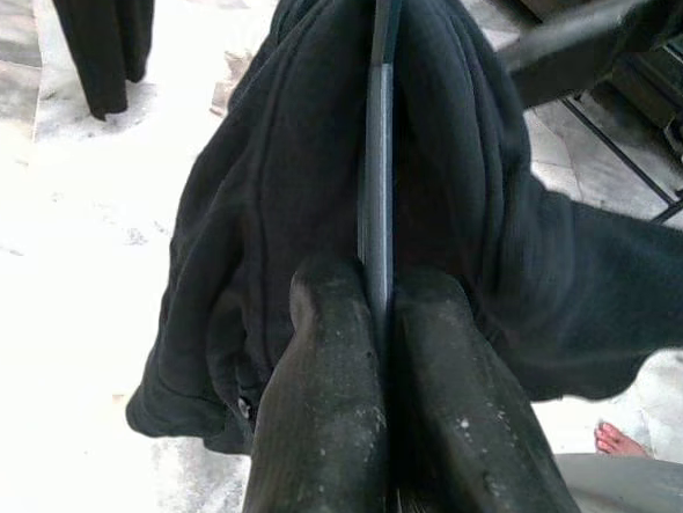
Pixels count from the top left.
Along the camera's viewing axis, pixel (555,68) is 15.4 centimeters out.
The camera sees pixel (19,5) at a depth of 102.8 centimeters.
Pixel (600,275) has a depth from the camera of 11.4 centimeters.
The estimated depth of pixel (205,291) from the camera is 16.7 centimeters.
For pixel (381,426) versus pixel (458,73), closer to the camera is pixel (381,426).
Relative to the camera, pixel (658,397) sits at a depth of 96.3 centimeters.
